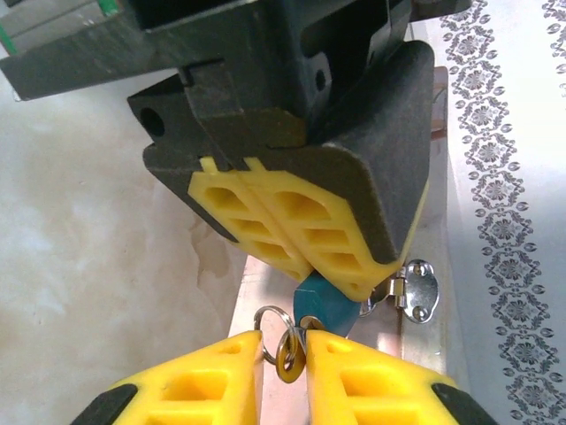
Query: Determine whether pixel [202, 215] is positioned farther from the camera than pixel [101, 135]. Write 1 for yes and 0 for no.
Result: 0
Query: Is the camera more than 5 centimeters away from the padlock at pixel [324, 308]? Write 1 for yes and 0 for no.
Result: 1
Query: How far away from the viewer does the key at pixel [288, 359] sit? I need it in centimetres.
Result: 9.2
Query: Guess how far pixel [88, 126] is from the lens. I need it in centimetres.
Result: 18.4
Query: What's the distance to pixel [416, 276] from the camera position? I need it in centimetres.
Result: 12.4
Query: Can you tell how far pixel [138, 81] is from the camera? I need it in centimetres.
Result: 21.0
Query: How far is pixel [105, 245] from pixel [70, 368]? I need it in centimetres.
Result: 6.0
